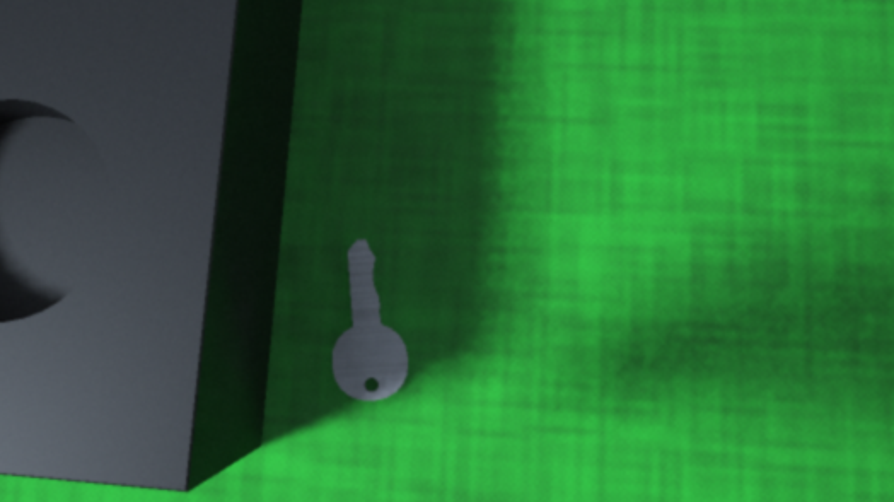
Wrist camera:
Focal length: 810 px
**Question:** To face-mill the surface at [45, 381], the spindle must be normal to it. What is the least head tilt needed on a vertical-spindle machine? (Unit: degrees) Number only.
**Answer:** 0

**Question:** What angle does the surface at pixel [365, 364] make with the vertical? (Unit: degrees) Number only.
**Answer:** 90

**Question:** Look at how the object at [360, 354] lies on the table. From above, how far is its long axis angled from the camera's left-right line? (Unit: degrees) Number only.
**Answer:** 76

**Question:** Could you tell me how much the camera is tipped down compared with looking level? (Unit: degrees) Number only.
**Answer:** 84

